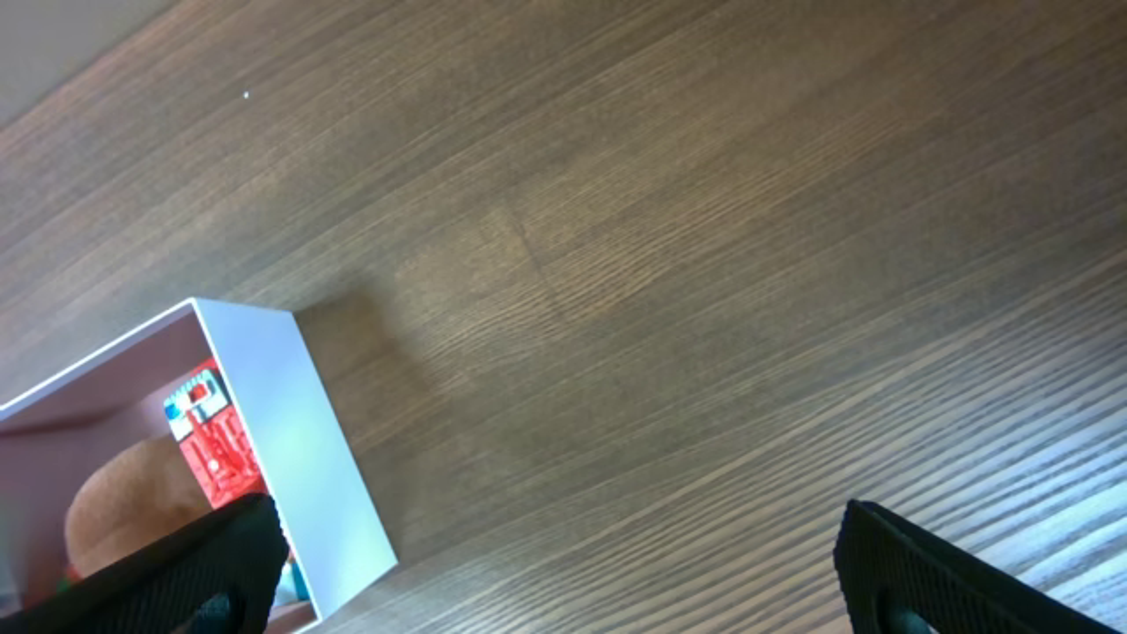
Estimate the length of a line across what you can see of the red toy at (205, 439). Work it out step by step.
Actual size ≈ 3.9 cm
Opposite edges: (182, 450), (240, 424)
Apparent size = sqrt((240 - 182)^2 + (450 - 424)^2) = 64 px
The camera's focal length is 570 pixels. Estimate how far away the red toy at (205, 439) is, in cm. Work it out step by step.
Depth = focal length * actual size / apparent size = 570 * 3.9 / 64 = 34.7 cm
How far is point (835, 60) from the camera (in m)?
0.361
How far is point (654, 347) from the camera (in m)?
0.363
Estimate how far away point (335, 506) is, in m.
0.350
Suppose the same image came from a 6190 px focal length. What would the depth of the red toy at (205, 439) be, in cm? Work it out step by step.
Depth = focal length * actual size / apparent size = 6190 * 3.9 / 64 = 377.2 cm
